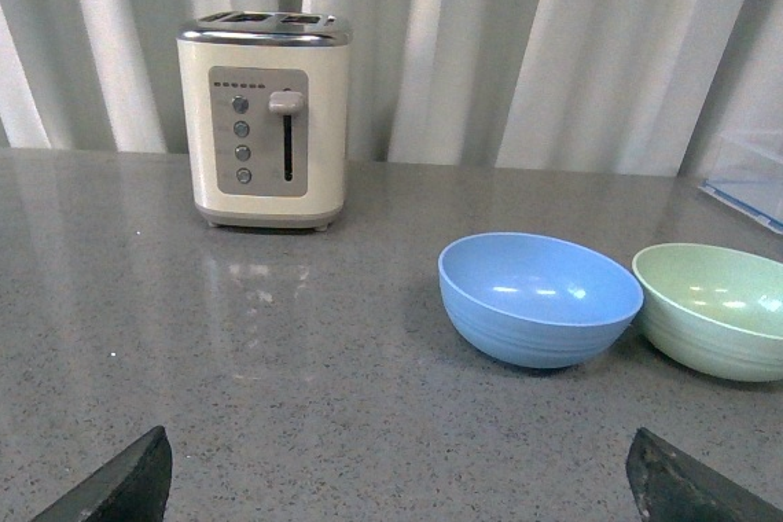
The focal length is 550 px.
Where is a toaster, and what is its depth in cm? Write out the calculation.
Pixel: (265, 76)
Endpoints: (186, 117), (345, 122)
Size in pixels = √((345 − 186)² + (122 − 117)²) = 159 px
True size ≈ 14.4 cm
Depth = focal length × true size / size in pixels = 550 × 14.4 / 159 = 49.8 cm
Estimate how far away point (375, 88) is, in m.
0.75
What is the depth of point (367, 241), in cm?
55.5
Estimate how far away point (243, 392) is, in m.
0.34
